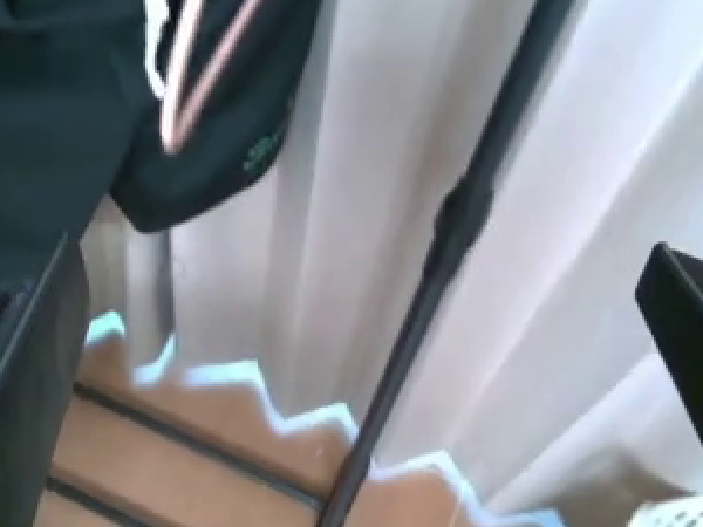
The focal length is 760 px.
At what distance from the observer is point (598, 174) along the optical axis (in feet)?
2.44

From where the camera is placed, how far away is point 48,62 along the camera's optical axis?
519 mm

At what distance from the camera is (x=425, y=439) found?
1.20m

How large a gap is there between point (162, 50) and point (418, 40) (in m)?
0.25

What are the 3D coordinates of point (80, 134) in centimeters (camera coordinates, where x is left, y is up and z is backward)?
(20.9, 9.9, -58.0)

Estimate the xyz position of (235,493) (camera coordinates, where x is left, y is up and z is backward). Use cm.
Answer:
(18.6, -36.8, -118.4)

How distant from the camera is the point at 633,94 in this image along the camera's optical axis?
66.3 centimetres

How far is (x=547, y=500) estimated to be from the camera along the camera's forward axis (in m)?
1.17

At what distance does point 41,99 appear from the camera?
21.03 inches

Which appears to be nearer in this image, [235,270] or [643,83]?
[643,83]

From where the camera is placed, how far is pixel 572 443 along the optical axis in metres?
1.02

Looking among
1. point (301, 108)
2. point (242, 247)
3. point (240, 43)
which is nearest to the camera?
point (240, 43)

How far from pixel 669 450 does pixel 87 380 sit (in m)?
0.90

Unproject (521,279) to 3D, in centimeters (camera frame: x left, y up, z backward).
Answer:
(-19.2, -2.0, -87.3)

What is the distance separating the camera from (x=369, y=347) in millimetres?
1118

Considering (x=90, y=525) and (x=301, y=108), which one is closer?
(x=301, y=108)

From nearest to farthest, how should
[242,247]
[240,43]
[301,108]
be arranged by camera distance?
[240,43], [301,108], [242,247]

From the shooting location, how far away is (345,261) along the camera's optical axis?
3.190 feet

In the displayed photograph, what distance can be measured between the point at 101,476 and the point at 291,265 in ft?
1.59

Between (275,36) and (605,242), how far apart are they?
0.40 m

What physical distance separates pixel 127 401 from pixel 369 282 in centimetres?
50.5

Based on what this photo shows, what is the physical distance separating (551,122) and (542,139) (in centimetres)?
2.0
